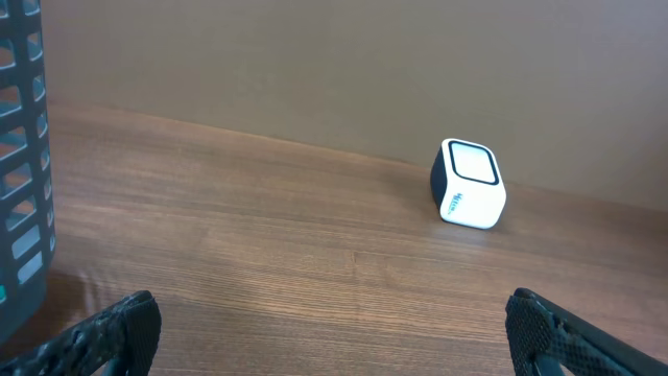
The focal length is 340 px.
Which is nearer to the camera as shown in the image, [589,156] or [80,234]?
[80,234]

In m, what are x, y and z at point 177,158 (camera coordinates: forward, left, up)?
(0.488, 0.226, 0.044)

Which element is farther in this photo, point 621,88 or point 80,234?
point 621,88

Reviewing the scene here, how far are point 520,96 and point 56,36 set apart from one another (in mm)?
765

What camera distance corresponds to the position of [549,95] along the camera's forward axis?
1.938ft

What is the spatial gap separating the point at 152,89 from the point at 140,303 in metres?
0.58

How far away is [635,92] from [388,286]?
0.59 metres

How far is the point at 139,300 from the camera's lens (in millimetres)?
86

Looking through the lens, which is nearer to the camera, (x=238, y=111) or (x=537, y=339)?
(x=537, y=339)

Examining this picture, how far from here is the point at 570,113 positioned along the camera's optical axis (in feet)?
2.00

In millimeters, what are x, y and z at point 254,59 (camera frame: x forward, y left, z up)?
(547, 131, 210)

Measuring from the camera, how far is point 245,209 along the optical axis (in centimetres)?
41.8

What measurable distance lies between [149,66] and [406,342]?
556mm

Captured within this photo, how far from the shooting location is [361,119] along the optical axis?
1.989 ft

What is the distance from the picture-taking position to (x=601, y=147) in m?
0.65

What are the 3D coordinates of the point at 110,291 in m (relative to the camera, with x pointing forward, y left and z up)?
(0.280, 0.188, -0.086)

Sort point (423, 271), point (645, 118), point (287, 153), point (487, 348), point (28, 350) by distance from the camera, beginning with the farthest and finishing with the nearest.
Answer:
point (645, 118)
point (287, 153)
point (423, 271)
point (487, 348)
point (28, 350)

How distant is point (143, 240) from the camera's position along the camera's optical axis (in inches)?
13.28

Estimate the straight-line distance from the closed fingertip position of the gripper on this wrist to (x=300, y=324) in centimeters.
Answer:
21.8

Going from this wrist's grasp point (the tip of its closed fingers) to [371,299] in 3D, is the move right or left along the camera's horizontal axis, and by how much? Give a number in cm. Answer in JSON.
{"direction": "right", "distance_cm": 3.7}

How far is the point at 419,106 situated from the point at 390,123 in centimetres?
5.7

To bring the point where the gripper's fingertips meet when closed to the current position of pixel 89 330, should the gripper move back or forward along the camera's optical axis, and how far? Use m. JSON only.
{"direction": "back", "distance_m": 0.024}

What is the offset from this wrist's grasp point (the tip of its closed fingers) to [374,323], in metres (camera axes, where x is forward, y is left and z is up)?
(0.217, -0.037, -0.091)

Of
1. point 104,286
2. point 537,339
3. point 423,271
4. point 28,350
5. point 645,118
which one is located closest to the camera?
point 537,339

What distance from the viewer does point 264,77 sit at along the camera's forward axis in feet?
1.85

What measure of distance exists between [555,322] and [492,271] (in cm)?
38.0

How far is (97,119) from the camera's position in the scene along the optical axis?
1.749 feet
